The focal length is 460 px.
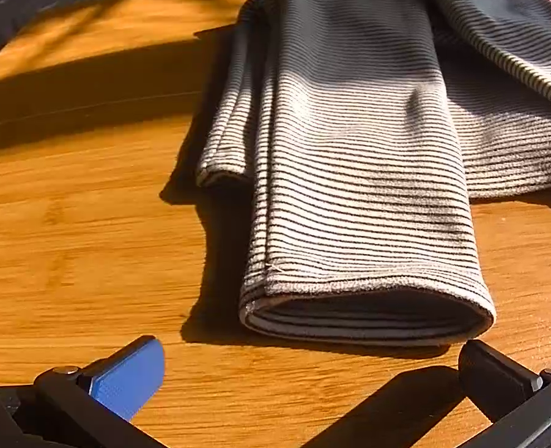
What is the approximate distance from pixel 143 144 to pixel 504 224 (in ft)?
0.639

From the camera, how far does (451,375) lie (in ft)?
0.484

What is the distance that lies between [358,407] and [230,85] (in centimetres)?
19.7

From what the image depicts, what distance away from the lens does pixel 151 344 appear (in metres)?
0.133

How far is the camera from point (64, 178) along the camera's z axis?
0.760 feet

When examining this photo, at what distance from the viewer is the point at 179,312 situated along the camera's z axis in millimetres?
171

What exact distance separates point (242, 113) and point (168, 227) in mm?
79

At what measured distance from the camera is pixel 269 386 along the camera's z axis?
149mm

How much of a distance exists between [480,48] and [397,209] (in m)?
0.164

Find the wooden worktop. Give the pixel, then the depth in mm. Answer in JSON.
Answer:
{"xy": [22, 257], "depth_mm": 193}

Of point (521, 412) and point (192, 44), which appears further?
point (192, 44)

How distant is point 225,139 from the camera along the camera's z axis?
225mm

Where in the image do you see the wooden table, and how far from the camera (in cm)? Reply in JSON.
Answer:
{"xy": [35, 226], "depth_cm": 20.7}

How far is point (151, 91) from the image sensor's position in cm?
29.2

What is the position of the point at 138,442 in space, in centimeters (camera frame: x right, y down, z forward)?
(-2.5, 3.8, 7.2)

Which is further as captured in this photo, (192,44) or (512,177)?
(192,44)

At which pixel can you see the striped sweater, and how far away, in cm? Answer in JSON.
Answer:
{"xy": [359, 147], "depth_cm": 21.1}

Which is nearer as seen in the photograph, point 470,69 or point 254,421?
point 254,421

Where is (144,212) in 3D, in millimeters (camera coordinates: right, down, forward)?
(-62, -5, 210)

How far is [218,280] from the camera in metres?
0.182
